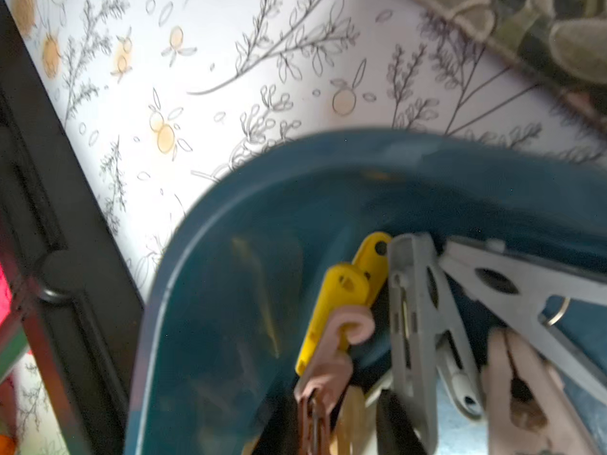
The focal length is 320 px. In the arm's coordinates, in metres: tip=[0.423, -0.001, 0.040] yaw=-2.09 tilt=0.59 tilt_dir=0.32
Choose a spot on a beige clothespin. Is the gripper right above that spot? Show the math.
Beige clothespin: at (523, 436)
Spot straight below the gripper: (335, 409)
Gap right in the image ≈ 0.048 m
Gap up in the image ≈ 0.000 m
Image right, in the arm's axes = (cos(yaw), sin(yaw)) = (cos(-2.09), sin(-2.09)) = (-0.496, -0.868)
Image up, in the arm's axes = (-sin(yaw), cos(yaw)) = (0.868, -0.496)
Move = gap right * image right + gap up * image up = 0.048 * (-0.496, -0.868) + 0.000 * (0.868, -0.496) = (-0.024, -0.042) m
New position = tip + move = (0.423, -0.001) + (-0.024, -0.042) = (0.399, -0.043) m
Length of the move = sqrt((-0.024)^2 + (-0.042)^2) = 0.048 m
Lined up (within 0.02 m)? 0.048 >= 0.02, so no
